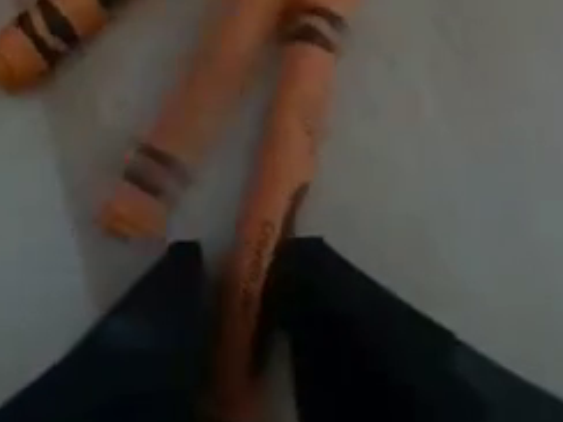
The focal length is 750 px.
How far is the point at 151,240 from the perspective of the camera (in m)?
0.099

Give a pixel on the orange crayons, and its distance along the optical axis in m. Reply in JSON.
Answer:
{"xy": [287, 100], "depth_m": 0.101}

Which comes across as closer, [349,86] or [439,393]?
[439,393]

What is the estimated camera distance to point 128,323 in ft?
0.250

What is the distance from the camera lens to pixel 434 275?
0.103 m

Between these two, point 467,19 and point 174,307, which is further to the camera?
point 467,19

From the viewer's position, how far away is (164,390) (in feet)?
0.210

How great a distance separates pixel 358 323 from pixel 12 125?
0.053 meters

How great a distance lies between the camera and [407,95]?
0.106m

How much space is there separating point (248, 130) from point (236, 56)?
0.033 feet

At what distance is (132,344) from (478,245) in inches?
2.05

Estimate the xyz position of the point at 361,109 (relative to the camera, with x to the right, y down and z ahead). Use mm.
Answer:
(11, -14, 105)

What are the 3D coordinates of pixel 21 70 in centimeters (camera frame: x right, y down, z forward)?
(-3.5, -1.9, 9.7)

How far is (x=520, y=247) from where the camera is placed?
0.344ft

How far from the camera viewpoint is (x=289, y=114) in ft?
0.329

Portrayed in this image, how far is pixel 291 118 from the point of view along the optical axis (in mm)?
100
